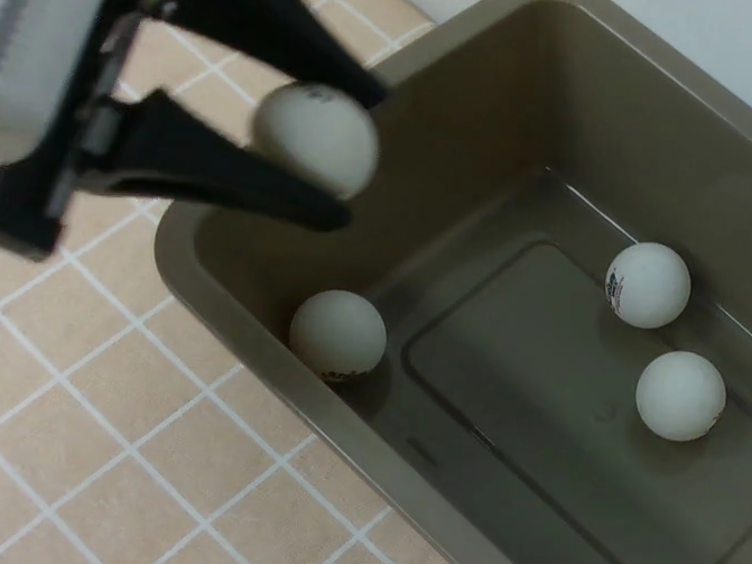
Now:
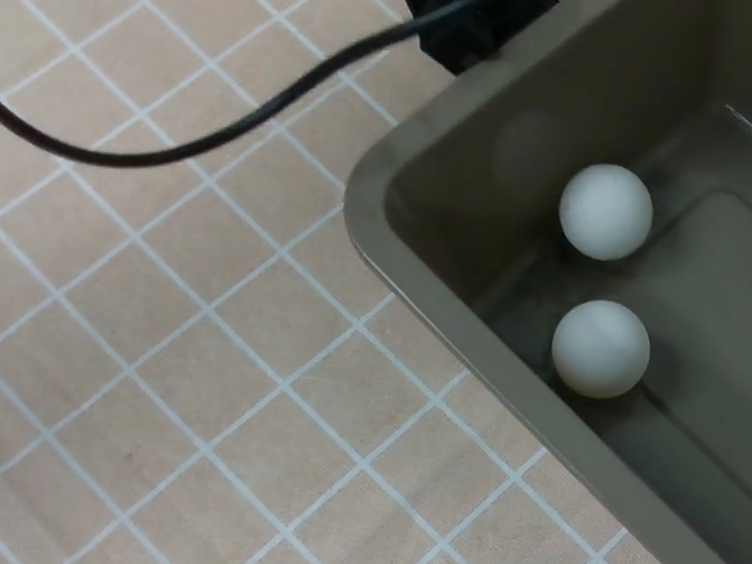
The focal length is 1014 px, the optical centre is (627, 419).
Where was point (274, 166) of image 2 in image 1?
hidden
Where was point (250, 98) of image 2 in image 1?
hidden
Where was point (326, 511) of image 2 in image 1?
out of view
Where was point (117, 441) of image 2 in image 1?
out of view
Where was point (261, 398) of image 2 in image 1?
[183, 537]
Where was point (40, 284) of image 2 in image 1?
out of view
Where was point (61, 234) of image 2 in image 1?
out of view
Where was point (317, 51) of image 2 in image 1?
hidden
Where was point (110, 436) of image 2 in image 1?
out of view
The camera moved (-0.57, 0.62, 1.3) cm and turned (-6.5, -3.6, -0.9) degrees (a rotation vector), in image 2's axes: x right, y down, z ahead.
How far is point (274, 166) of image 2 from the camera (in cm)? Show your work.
In image 1: hidden, so can't triangulate
Depth by eye ≈ 45.9 cm
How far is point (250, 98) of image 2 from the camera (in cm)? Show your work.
In image 1: hidden, so can't triangulate
Depth by eye ≈ 47.0 cm
